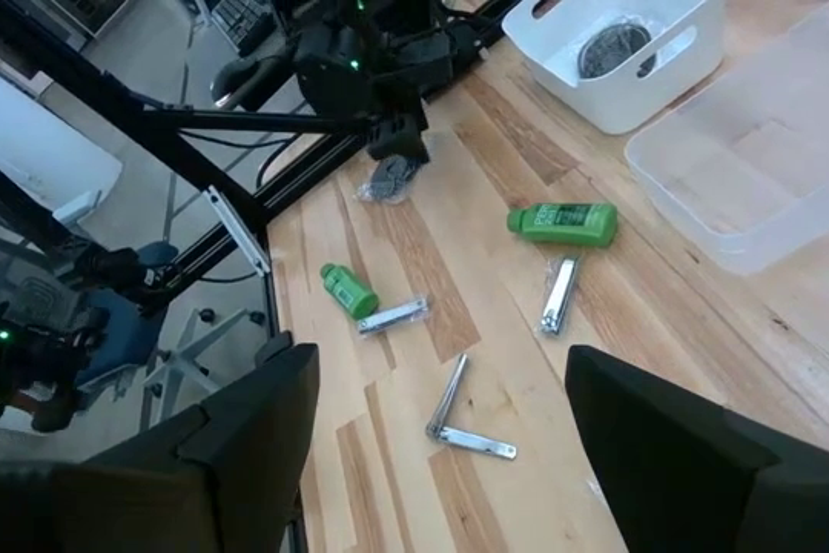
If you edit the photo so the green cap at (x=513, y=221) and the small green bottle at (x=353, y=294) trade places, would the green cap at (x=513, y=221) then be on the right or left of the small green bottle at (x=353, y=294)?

Left.

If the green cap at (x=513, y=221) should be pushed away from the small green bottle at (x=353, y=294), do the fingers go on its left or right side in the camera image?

Left.

